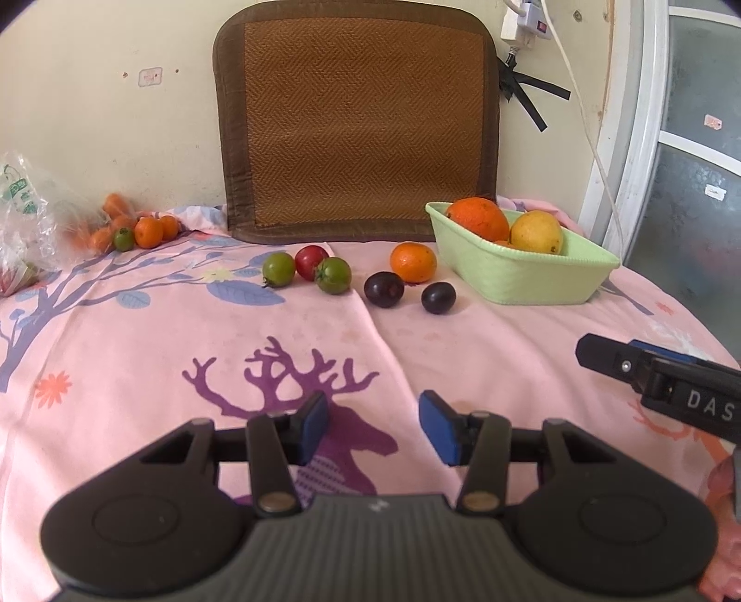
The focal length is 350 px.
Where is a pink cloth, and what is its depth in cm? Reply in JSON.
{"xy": [137, 343], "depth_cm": 18.6}
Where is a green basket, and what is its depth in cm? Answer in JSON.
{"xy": [508, 277], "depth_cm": 25.9}
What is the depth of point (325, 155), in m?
0.402
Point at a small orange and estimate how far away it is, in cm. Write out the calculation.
Location: (412, 262)
Edges: (390, 263), (436, 263)
Apparent span = 436 − 390 = 46 px
Actual span ≈ 4.0 cm
Distance from the camera = focal length × actual span / apparent span = 350 × 4.0 / 46 = 30.4 cm
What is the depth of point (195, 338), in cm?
19.9
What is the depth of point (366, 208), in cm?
44.5
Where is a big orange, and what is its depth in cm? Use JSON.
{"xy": [477, 214], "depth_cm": 32.9}
